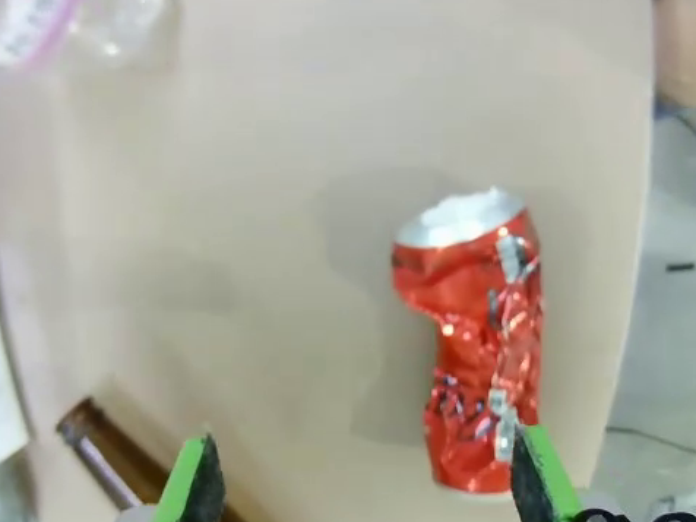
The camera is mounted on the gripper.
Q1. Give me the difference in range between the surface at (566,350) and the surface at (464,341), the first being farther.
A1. Roughly 1.6 inches

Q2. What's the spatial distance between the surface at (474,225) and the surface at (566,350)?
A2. Roughly 3.9 inches

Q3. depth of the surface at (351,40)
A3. Roughly 8.3 inches

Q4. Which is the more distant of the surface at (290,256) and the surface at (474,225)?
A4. The surface at (290,256)

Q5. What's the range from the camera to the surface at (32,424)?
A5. Roughly 9.9 inches

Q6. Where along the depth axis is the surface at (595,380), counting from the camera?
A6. Roughly 9.4 inches

